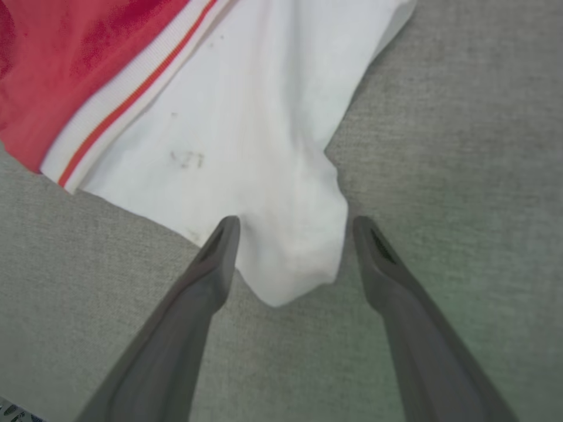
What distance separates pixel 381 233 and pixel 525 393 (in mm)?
74

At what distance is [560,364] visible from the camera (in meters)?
0.087

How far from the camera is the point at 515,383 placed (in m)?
0.091

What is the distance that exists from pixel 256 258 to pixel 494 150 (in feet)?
0.302

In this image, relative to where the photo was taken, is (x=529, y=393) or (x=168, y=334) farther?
(x=529, y=393)

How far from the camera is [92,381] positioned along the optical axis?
14.3 centimetres

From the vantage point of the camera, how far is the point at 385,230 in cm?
10.2

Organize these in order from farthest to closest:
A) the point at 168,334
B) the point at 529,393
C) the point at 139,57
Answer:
1. the point at 139,57
2. the point at 529,393
3. the point at 168,334

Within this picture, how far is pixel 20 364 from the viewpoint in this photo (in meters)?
0.160

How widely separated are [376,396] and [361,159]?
8.8 centimetres

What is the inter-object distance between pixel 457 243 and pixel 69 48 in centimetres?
18.3

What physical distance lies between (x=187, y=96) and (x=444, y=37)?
10.0cm

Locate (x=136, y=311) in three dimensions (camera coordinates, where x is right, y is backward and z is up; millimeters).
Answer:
(-66, -132, -46)

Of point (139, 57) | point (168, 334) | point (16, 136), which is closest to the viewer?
point (168, 334)

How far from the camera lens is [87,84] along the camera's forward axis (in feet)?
0.409

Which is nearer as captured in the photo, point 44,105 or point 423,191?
point 423,191

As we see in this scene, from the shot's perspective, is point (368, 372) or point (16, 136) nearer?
point (368, 372)

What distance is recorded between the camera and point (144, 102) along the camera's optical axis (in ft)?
0.395

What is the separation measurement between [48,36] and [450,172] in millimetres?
189

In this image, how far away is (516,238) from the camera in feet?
0.296

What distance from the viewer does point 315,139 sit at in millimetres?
104

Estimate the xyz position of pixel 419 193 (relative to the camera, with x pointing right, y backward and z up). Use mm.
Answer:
(49, -98, 6)

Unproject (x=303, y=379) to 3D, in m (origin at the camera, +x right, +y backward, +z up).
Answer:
(0.009, -0.111, -0.066)
